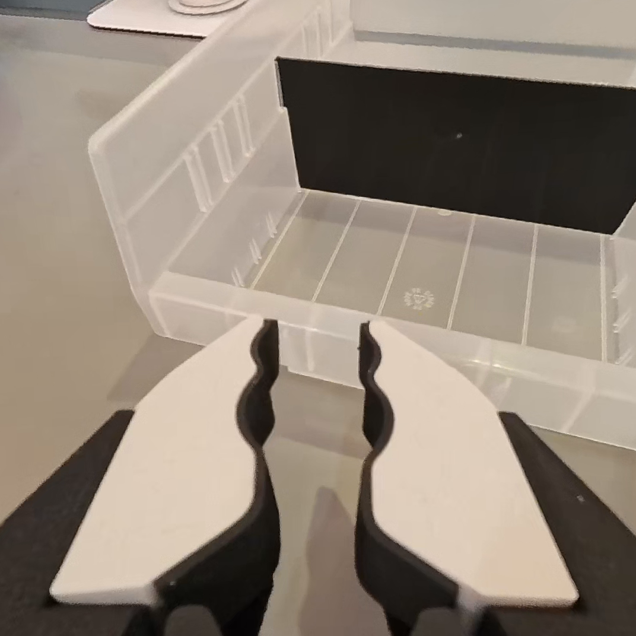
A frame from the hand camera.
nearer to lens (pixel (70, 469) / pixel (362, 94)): pixel (70, 469)
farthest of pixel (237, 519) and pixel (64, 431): pixel (64, 431)
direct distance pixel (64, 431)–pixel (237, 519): 6.6 inches
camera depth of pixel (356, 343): 6.6 inches
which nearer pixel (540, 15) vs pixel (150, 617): pixel (150, 617)
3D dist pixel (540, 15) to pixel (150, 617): 15.3 inches
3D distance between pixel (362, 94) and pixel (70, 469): 9.2 inches
